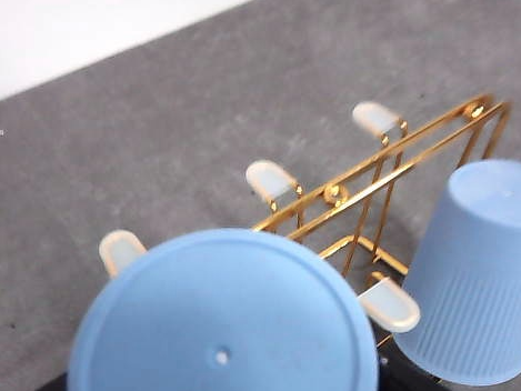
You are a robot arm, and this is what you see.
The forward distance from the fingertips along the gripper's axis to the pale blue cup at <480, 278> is 11.8 centimetres.
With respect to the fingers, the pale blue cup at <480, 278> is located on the right.
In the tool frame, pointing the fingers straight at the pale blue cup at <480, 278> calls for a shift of 12.0 centimetres right and 2.4 centimetres down.
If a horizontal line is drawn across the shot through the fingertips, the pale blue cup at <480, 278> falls above it.
